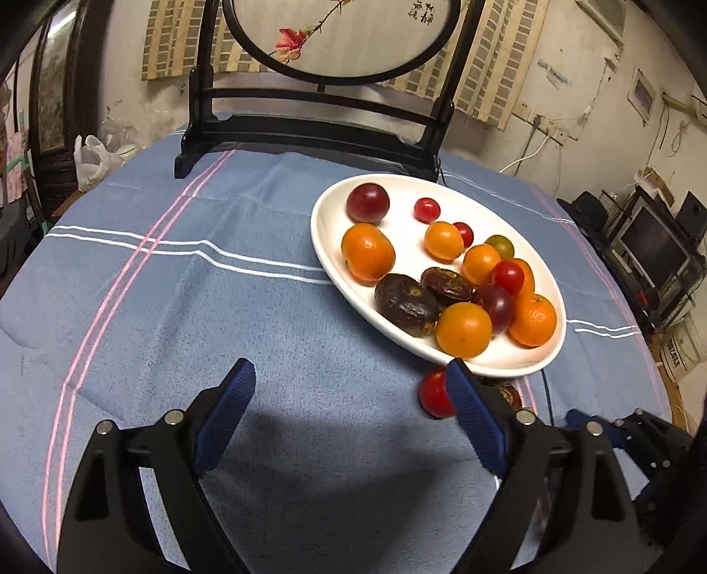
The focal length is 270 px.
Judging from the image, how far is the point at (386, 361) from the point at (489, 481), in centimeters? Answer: Around 11.1 cm, point to point.
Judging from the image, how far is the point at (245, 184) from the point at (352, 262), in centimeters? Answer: Around 18.3 cm, point to point.
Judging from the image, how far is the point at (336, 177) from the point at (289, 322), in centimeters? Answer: Around 23.7 cm, point to point.
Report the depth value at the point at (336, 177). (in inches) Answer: I'd estimate 13.3 in.
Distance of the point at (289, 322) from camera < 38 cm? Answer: Yes.
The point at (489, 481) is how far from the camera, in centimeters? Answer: 12.5 cm.
